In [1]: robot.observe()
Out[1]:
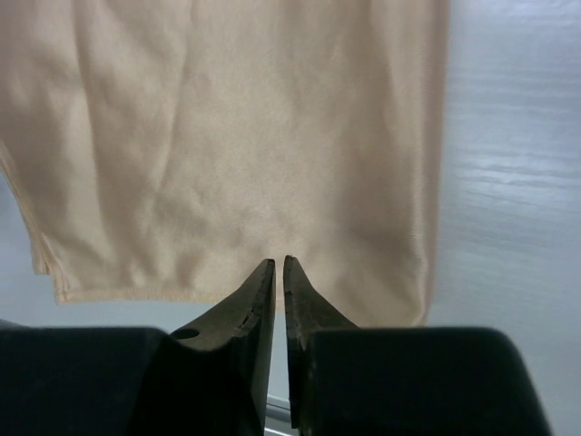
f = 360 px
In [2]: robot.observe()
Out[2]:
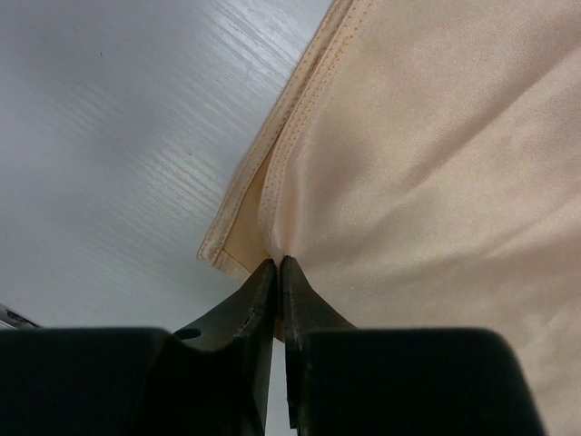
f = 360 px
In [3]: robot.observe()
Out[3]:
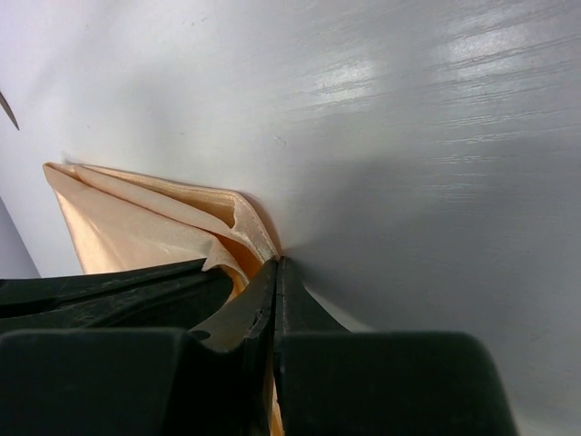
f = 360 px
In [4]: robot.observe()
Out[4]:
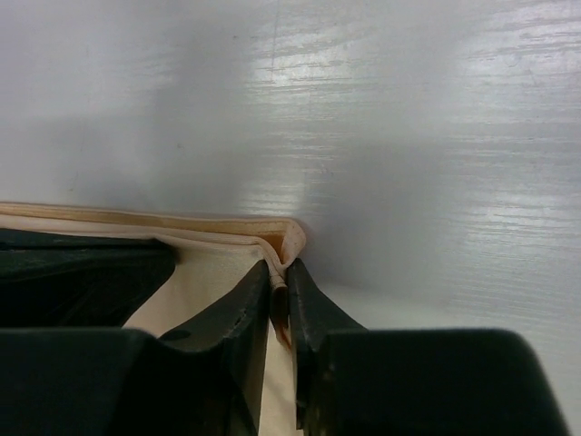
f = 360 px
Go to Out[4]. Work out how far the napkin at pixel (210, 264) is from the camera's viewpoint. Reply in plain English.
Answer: Looks like 0.163 m.
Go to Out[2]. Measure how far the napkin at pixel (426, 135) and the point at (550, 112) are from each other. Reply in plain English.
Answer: 0.054 m or so.
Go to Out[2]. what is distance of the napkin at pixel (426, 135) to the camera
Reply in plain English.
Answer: About 0.152 m.
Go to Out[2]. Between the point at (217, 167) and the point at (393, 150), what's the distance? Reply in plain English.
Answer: Somewhere around 0.076 m.
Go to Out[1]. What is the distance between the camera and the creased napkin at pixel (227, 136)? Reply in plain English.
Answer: 0.170 m or so.
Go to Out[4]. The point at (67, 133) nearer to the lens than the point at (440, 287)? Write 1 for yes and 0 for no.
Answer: 0
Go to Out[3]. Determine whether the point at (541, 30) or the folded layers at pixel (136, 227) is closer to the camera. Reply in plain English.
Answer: The point at (541, 30), I think.
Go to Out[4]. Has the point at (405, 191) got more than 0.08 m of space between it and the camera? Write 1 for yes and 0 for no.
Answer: 1
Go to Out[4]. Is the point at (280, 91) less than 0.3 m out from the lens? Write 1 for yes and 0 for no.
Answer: 1
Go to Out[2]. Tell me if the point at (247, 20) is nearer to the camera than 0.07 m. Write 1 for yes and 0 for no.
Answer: 0
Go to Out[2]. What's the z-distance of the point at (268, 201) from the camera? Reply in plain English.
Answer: Roughly 0.158 m from the viewpoint.
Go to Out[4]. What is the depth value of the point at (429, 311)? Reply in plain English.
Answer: It's 0.144 m away.
